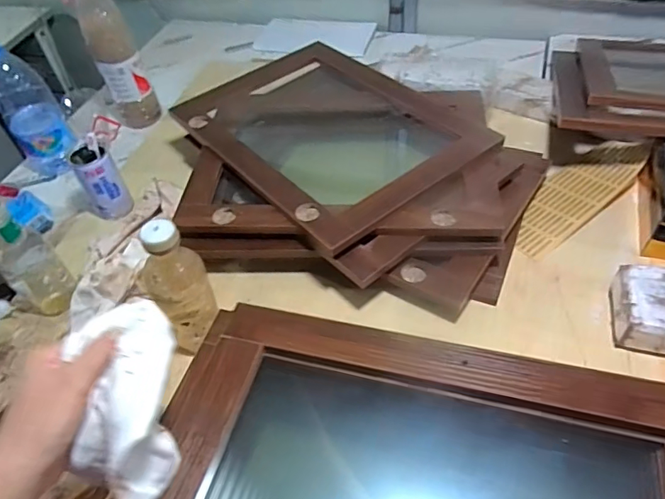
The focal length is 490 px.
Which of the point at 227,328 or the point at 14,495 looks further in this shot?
the point at 227,328

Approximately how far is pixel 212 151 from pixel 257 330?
0.431m

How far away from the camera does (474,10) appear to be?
1.261 m

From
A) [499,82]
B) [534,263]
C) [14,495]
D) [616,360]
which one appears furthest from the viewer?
[499,82]

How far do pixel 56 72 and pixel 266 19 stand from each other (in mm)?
744

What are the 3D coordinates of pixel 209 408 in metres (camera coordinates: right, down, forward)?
(-0.110, 0.143, 0.429)

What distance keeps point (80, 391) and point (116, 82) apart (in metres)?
0.859

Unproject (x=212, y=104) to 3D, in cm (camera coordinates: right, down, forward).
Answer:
(-21.8, -26.1, 92.3)

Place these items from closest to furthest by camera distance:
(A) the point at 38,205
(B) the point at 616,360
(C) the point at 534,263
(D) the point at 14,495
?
1. (D) the point at 14,495
2. (B) the point at 616,360
3. (C) the point at 534,263
4. (A) the point at 38,205

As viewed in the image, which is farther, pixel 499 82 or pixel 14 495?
pixel 499 82

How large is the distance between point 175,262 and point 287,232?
0.629 feet

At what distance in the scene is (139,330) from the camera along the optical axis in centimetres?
37.3

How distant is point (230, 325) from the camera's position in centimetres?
49.1

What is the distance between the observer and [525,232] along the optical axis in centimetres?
77.9

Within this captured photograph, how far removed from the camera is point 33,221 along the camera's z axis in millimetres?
842

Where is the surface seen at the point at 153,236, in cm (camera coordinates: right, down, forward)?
(-19.3, -1.2, 53.3)

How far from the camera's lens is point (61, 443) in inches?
13.07

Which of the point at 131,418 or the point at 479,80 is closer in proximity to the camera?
the point at 131,418

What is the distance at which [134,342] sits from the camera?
36.4cm

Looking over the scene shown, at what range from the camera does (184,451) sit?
401mm

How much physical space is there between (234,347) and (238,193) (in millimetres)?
409

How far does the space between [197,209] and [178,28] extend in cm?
88.0

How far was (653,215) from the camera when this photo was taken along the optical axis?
75.1 centimetres
